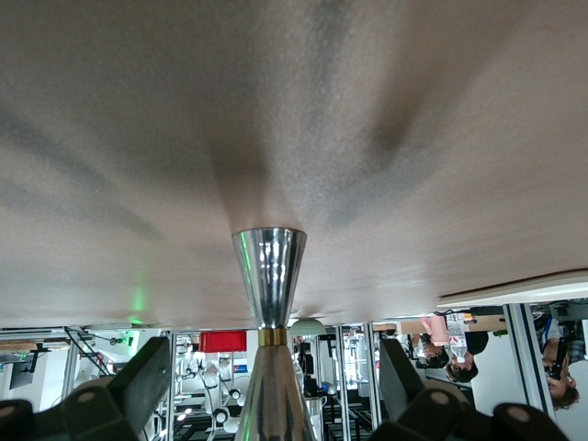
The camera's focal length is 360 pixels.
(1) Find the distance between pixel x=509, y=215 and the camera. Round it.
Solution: The camera is 0.17 m from pixel x=509, y=215.
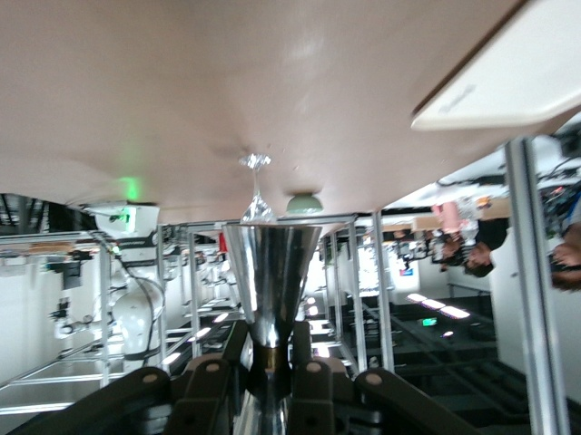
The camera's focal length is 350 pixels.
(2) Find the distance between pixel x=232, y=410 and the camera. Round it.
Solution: The camera is 0.12 m from pixel x=232, y=410.
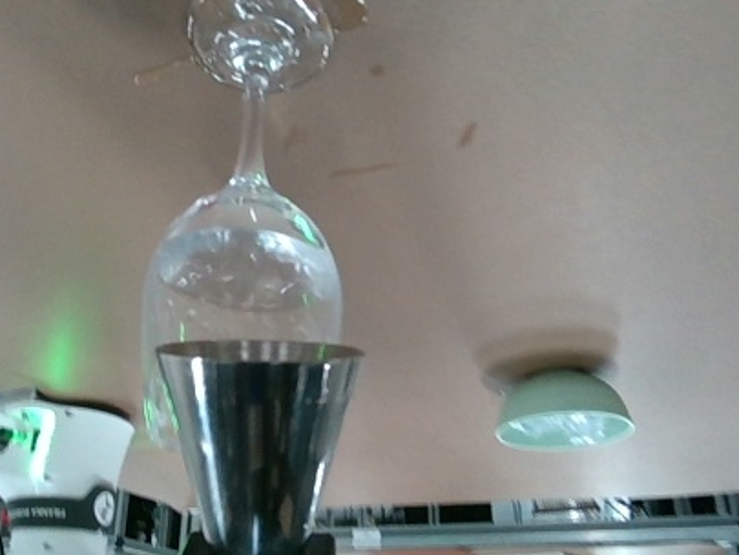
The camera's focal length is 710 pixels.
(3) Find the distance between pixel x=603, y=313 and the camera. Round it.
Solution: The camera is 0.62 m from pixel x=603, y=313.
